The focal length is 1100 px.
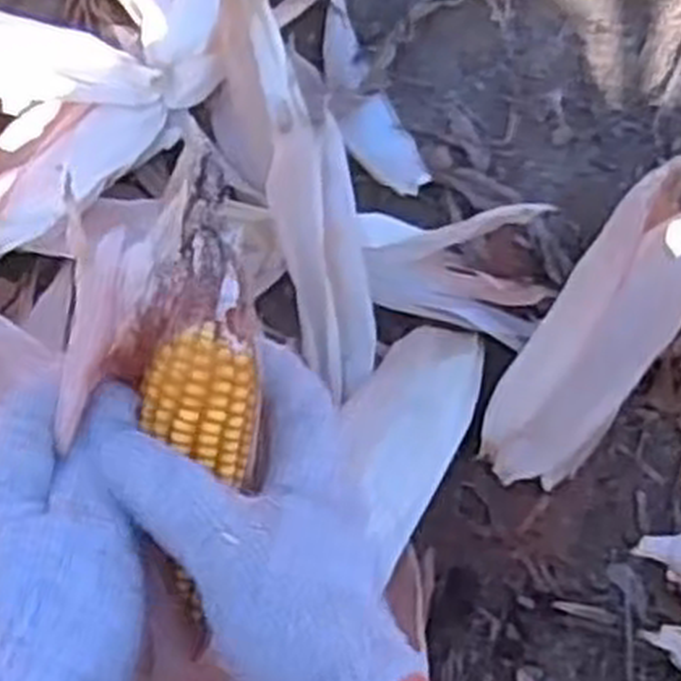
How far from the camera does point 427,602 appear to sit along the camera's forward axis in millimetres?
707

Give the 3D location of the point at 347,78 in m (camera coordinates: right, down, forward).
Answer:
(0.004, -0.193, 0.819)

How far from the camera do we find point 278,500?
379 mm

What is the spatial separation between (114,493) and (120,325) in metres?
0.06

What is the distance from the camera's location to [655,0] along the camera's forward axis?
0.83 m

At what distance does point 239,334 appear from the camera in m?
0.38

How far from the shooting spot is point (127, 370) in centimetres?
38.3

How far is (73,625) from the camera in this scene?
0.34 m

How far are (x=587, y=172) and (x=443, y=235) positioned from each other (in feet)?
0.48

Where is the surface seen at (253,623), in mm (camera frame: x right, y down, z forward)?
(-29, 92, 356)

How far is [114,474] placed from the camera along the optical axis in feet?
1.19

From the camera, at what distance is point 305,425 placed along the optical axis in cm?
40.0

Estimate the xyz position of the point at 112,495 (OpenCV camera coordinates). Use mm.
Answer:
(-76, 52, 362)

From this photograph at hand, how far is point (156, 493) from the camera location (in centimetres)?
36.0

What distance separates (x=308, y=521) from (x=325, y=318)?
0.37 metres
